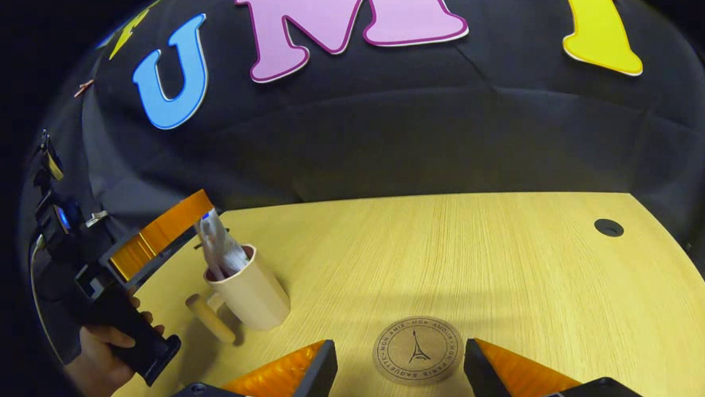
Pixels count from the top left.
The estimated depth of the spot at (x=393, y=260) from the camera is 33.2 centimeters.
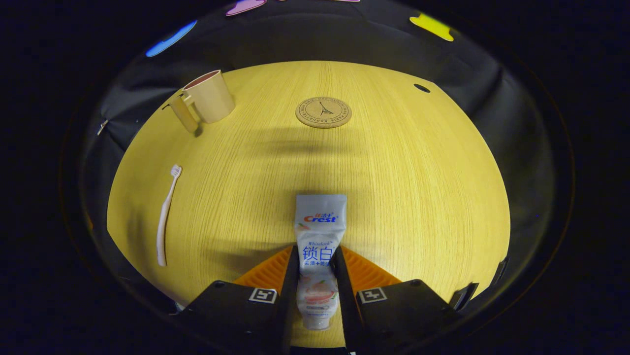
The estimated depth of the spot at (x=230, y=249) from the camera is 14.2 centimeters.
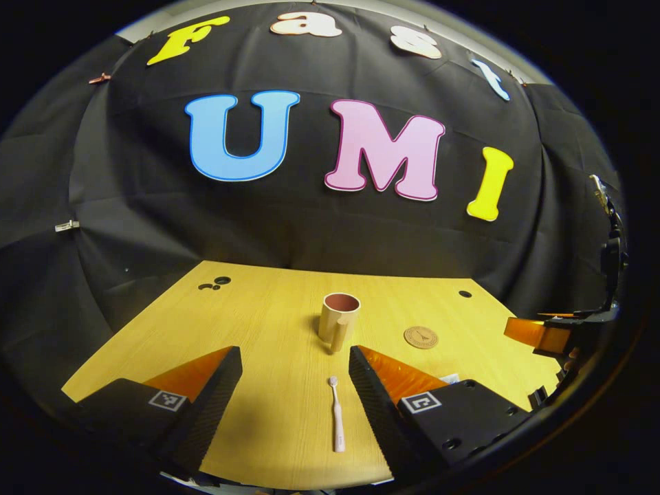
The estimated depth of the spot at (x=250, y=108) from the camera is 43.5 centimeters.
